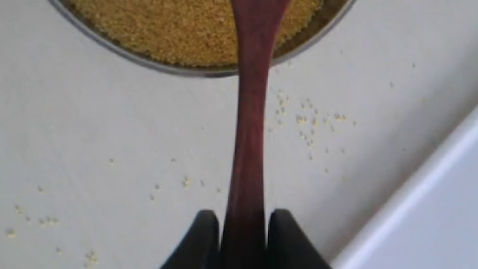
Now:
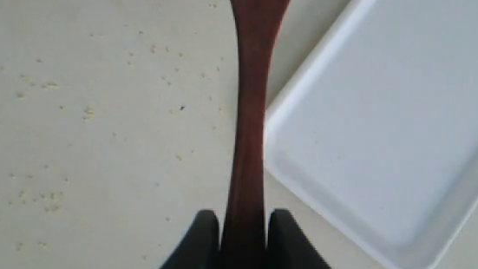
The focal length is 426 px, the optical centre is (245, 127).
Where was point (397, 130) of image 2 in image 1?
out of view
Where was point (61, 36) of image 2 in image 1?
[71, 160]
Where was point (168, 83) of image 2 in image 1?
hidden
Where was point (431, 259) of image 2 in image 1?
out of view
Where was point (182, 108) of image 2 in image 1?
hidden
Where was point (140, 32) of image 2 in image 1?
[171, 160]
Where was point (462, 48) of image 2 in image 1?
out of view
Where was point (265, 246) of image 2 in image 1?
on the gripper
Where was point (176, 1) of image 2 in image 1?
[221, 124]
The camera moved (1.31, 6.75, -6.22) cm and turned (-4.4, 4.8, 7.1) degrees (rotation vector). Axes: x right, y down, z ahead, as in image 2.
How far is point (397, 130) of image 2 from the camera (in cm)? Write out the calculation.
Same point in image 1: out of view, so can't triangulate
Estimated depth ~ 34.3 cm
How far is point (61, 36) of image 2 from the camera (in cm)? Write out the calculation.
Same point in image 1: (71, 160)
Lens distortion: small
Without the rotation = (71, 160) rotated by (4.4, -4.8, -7.1) degrees = (33, 152)
Shift in y = 152 - 36 = 116 px
Pixels from centre = 152 - 127 = 25 px
Depth = (focal length * move down - pixels from centre * move ahead) / shift = (426 * 6.75 - 25 * (-6.22)) / 116 = (2875.5 - (-155.5)) / 116 = 3031 / 116 = 26.1 cm
